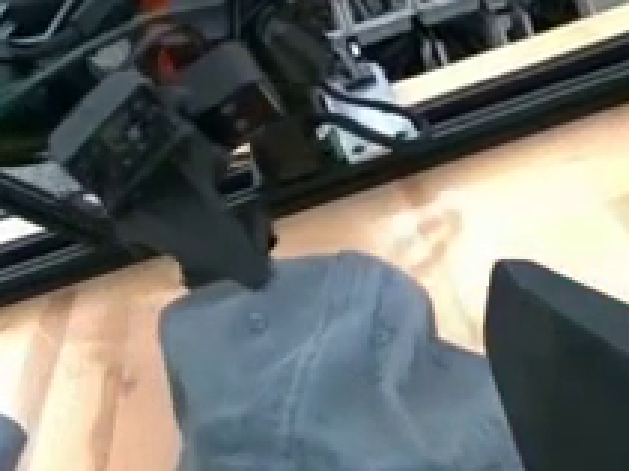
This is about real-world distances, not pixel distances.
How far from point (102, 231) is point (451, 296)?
262mm

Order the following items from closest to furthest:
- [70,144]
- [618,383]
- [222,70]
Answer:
[618,383] → [70,144] → [222,70]

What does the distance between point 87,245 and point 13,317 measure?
7.2 cm

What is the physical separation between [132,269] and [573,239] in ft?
0.935

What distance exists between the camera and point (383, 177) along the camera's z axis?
0.655 metres

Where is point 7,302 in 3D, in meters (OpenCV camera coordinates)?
(-0.220, 0.049, 0.667)

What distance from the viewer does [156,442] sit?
479mm

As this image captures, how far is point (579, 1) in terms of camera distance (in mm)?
2251

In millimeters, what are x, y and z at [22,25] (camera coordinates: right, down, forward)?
(-151, -108, 471)

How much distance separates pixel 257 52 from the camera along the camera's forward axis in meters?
0.607

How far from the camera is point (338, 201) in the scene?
0.652 m

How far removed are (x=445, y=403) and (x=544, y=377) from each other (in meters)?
0.335

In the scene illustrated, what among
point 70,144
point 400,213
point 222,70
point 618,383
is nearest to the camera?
point 618,383

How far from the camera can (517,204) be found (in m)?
0.579

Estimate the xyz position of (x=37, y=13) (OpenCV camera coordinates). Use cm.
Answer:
(-14.2, -11.4, 47.0)

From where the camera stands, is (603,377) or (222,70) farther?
(222,70)

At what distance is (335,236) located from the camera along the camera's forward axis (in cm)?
60.9

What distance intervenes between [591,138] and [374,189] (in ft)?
0.443

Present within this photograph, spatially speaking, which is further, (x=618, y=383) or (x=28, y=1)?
(x=28, y=1)

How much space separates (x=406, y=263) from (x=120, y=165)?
0.195 m

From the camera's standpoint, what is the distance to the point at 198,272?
1.465 ft

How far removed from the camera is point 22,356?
1.951 ft

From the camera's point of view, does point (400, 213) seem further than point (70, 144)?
Yes
